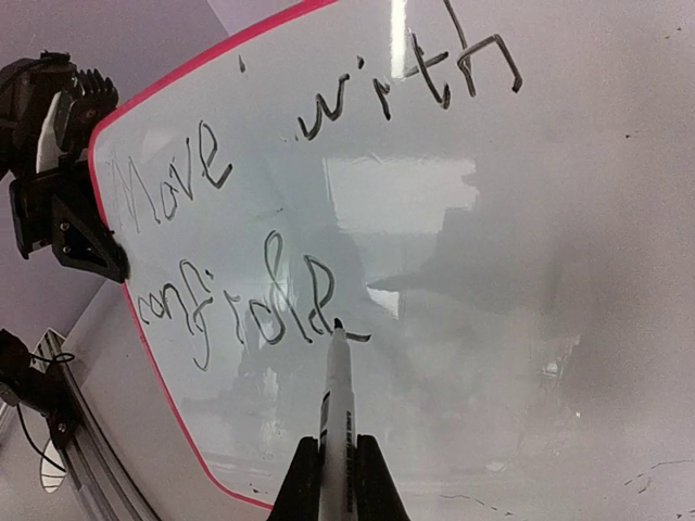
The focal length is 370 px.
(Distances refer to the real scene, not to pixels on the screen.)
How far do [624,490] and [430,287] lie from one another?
161 mm

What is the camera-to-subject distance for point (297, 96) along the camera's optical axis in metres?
0.143

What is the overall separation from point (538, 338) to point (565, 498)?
105 mm

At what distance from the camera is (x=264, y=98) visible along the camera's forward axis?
0.485ft

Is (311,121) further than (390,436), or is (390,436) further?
(390,436)

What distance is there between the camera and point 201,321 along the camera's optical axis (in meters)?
0.206

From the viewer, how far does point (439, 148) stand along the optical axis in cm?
12.8

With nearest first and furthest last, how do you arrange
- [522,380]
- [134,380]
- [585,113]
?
[585,113]
[522,380]
[134,380]

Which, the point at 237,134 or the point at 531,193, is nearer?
the point at 531,193

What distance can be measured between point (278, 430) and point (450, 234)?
155mm

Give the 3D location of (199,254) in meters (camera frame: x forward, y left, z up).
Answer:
(0.190, 0.074, 0.003)

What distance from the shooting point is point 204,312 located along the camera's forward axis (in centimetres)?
20.2

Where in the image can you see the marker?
[337, 413]

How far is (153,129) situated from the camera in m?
0.178

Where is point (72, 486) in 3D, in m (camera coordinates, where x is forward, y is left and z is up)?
(0.345, 0.354, -0.301)

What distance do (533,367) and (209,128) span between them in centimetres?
18.1

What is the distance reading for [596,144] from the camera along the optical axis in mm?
105

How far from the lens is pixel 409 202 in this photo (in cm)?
13.9
